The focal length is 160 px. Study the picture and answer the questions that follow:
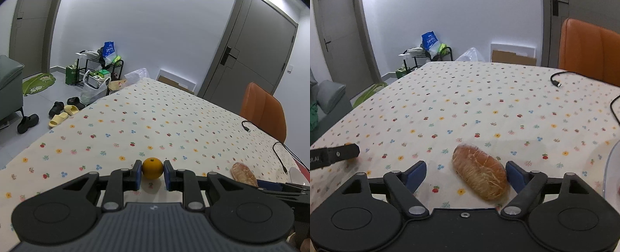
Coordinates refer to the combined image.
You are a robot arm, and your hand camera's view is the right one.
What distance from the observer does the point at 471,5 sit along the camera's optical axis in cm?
132.2

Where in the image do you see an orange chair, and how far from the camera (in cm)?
(595, 50), 37.6 cm

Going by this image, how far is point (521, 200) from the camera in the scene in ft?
0.210

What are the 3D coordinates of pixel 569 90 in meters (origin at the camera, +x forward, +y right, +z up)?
(0.278, 0.215, 0.071)

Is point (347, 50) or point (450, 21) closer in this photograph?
point (450, 21)

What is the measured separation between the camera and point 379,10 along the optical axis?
1.760 meters

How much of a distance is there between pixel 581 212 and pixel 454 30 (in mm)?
1895

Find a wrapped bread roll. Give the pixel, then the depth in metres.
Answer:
(480, 175), 0.145 metres

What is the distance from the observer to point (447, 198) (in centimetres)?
14.6

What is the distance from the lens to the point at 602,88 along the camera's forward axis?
0.281 meters

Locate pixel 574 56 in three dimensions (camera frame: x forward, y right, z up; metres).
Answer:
(0.364, 0.319, 0.204)

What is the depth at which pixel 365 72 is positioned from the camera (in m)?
2.275

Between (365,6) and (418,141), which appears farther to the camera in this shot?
(365,6)

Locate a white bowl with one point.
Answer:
(614, 157)

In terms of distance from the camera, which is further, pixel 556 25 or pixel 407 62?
pixel 407 62

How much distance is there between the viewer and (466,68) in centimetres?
40.6

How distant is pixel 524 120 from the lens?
22.4 centimetres

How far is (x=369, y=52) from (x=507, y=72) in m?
2.603

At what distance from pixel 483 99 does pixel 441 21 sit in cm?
175.2

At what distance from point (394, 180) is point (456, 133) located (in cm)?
14.2
